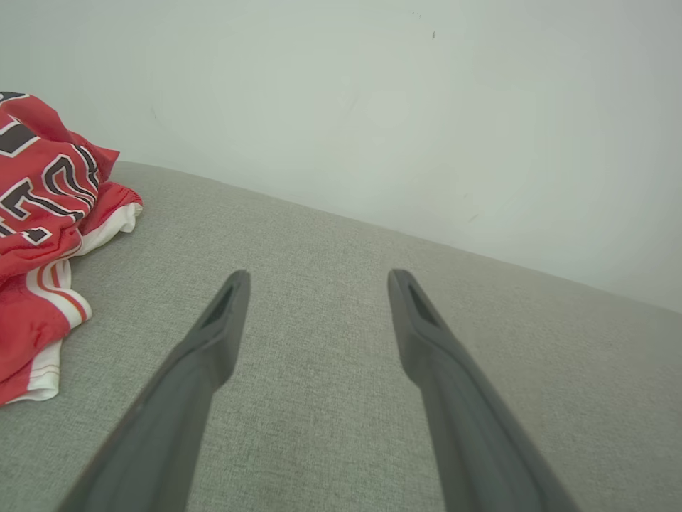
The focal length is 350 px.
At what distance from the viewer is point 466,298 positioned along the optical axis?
366 mm

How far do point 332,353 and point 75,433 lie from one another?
163 millimetres

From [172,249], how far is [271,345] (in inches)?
5.41

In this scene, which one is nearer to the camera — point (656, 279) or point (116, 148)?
point (116, 148)

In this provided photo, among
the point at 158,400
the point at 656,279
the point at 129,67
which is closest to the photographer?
the point at 158,400

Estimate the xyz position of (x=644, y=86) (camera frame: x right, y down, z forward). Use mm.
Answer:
(450, -252, 526)

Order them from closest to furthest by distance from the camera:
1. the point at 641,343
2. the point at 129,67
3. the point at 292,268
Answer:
1. the point at 292,268
2. the point at 641,343
3. the point at 129,67

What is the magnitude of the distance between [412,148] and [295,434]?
19.43 inches

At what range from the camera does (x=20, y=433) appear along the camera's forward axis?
15.6 cm

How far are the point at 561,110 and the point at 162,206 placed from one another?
0.586m

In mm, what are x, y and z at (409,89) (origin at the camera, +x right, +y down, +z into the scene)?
(103, -251, 535)

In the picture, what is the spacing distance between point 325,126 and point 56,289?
1.476 ft

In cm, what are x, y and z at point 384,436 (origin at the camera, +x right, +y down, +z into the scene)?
(2.8, 11.4, 21.2)

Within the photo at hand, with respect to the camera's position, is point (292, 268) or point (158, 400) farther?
point (292, 268)

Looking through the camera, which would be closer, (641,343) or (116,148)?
(641,343)

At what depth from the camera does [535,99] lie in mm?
539

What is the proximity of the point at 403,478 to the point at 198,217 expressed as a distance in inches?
11.88

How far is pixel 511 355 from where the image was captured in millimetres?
308

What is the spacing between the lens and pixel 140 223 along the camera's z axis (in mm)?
321

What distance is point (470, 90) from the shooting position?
53.5cm

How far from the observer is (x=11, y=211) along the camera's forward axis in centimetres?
21.1

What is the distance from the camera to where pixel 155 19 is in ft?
1.595

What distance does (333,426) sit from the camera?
0.207m
